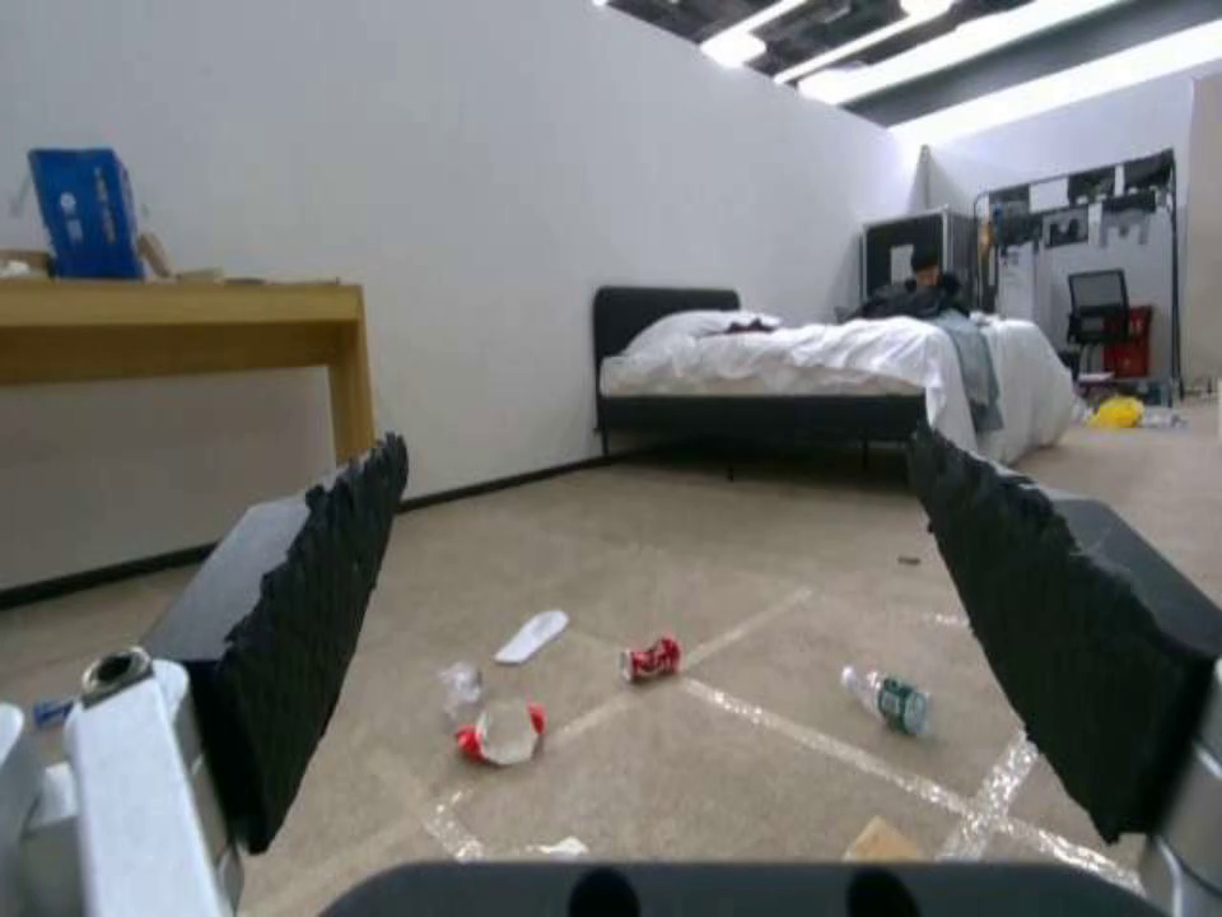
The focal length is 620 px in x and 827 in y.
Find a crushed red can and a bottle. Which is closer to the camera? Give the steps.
Crushed red can: at (660, 660), depth ≈ 129.2 cm
Bottle: at (885, 696), depth ≈ 105.2 cm
Compare the depths: 105.2 < 129.2
Closer: bottle
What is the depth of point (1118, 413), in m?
3.705
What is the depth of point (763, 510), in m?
2.523
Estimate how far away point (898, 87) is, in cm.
820.5
